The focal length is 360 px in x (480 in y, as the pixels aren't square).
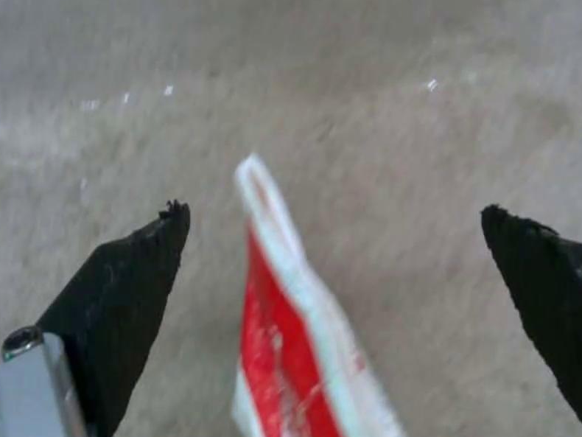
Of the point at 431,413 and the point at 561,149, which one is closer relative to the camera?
the point at 431,413

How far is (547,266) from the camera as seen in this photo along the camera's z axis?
0.303 ft

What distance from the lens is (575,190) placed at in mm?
260

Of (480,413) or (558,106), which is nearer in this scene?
(480,413)

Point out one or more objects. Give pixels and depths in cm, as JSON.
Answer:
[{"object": "flattened red-and-white paper cup", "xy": [299, 337], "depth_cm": 14.6}]

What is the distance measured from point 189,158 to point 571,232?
279mm

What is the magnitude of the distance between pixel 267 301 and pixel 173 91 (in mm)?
184

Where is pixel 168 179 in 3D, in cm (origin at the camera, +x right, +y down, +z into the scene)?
(-8.7, -2.1, 25.8)

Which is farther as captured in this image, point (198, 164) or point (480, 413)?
point (198, 164)

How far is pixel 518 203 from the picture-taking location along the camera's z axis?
0.255 m

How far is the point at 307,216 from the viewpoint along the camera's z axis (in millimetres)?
249

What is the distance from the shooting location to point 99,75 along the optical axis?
29.4 cm

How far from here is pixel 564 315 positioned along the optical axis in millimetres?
87

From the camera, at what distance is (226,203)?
25.1 cm

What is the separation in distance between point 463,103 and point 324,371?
9.18 inches

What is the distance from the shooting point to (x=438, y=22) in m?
0.327

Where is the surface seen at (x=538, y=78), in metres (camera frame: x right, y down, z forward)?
(0.217, -0.092, 0.303)

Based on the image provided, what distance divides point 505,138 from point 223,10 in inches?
10.02
